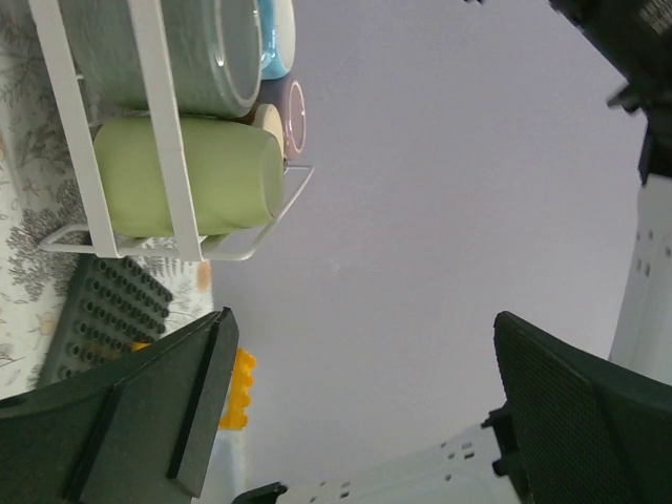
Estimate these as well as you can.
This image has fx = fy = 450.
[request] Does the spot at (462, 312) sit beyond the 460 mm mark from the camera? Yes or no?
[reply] Yes
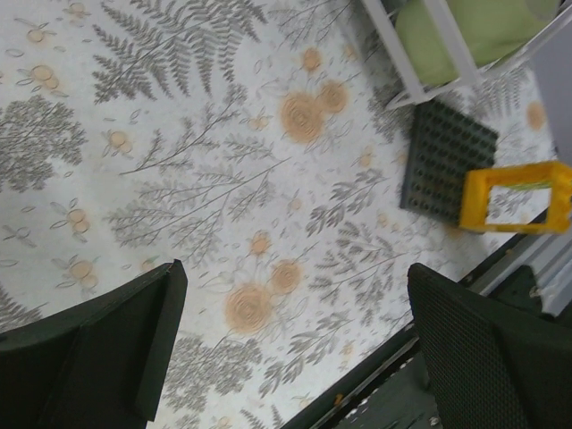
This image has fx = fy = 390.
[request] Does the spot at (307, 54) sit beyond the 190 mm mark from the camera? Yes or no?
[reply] Yes
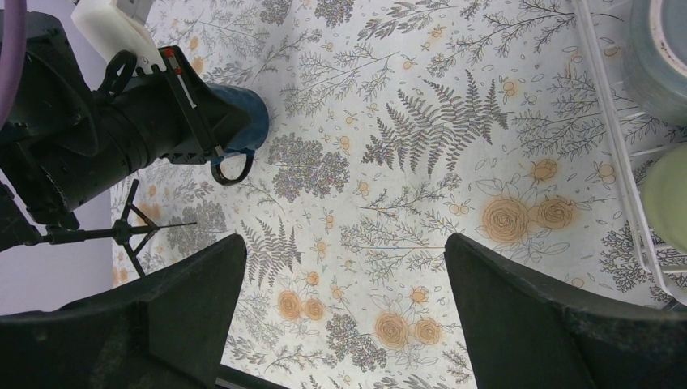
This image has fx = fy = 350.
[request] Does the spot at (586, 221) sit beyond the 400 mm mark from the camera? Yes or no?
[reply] No
